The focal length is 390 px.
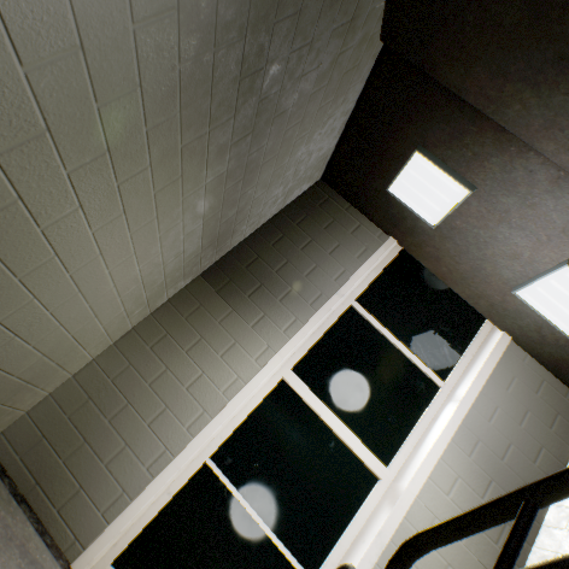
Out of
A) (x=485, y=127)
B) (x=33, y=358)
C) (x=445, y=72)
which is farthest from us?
(x=485, y=127)

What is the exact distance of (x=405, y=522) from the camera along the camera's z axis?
2787 millimetres

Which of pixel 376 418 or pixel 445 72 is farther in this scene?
pixel 376 418

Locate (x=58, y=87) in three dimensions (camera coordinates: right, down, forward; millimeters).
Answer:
(-632, -551, 990)

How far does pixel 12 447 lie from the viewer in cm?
240

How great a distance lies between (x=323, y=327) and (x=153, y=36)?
264 centimetres

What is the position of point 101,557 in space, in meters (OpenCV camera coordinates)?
(-1.13, 1.67, 2.45)

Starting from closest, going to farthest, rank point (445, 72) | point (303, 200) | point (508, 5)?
point (508, 5) → point (445, 72) → point (303, 200)

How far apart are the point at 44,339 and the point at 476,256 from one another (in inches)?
122

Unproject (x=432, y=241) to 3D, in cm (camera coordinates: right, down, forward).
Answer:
(126, -38, 341)

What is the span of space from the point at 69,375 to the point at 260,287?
1537 millimetres

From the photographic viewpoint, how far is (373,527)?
109 inches

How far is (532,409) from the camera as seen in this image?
334cm

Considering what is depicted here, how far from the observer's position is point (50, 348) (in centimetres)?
210

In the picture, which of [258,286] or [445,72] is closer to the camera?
[445,72]

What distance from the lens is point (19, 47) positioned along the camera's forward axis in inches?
33.1

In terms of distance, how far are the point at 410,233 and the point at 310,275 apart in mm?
988

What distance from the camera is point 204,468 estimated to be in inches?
110

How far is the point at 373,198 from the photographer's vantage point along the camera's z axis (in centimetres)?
353

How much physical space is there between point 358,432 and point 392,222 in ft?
5.92

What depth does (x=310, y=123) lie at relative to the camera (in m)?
2.58

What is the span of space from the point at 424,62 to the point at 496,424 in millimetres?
2698

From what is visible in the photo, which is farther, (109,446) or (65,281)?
(109,446)
